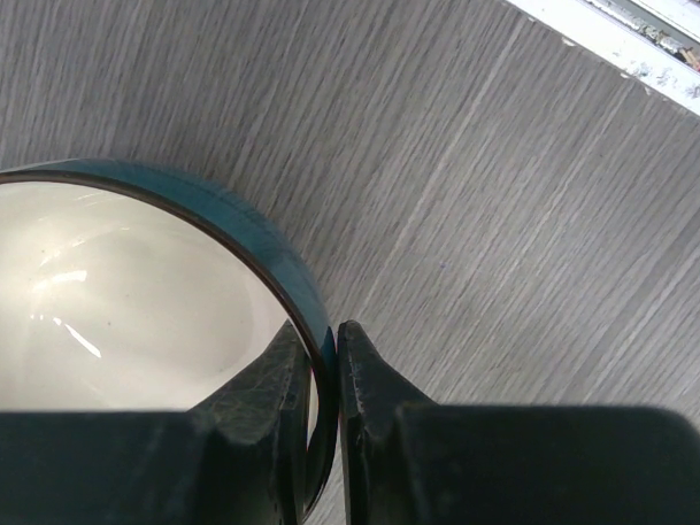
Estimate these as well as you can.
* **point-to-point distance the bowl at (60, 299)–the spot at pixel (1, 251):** 1.0 inches
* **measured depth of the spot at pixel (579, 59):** 5.8 inches
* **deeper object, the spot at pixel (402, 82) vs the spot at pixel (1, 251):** The spot at pixel (402, 82)
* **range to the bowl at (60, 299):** 5.8 inches
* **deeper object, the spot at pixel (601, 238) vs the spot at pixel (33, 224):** The spot at pixel (601, 238)
